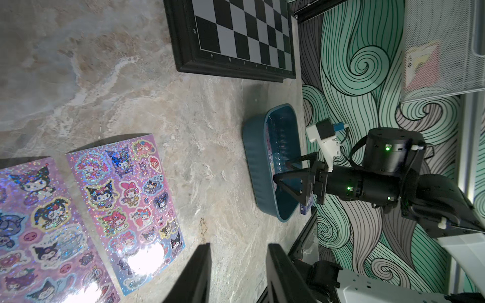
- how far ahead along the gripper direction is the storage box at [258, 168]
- Roughly 0.247 meters.
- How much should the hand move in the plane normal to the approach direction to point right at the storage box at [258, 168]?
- It's 0.040 meters to the right and 0.100 meters down.
